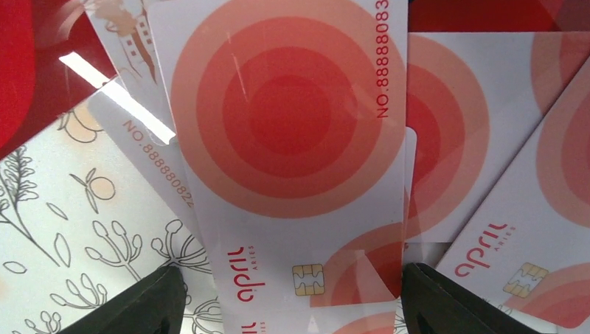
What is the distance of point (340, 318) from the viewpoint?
10.0 cm

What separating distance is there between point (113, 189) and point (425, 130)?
0.082m

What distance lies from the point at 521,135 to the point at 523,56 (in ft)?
0.061

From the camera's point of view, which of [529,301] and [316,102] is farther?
[529,301]

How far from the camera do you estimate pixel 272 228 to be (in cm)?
8.7

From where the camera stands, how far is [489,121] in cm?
7.6

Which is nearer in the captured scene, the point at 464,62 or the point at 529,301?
the point at 464,62

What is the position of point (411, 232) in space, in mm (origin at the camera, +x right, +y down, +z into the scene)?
(32, 18, 88)

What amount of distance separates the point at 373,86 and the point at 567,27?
0.043m

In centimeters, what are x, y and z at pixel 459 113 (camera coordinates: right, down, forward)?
(3.9, -1.3, 7.6)

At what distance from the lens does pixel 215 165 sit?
0.262 ft

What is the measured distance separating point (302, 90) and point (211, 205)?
3.8 centimetres

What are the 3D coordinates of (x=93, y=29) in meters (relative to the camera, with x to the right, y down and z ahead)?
(-0.044, -0.030, 0.068)

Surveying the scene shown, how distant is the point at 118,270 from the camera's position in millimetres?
93

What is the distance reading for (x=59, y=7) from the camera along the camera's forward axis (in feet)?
0.219

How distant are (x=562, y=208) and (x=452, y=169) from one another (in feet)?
0.112

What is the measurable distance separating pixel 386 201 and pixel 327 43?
4.3 centimetres

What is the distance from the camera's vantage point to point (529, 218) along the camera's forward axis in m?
0.087

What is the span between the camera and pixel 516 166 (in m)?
0.081

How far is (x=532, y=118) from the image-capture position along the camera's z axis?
7.6cm
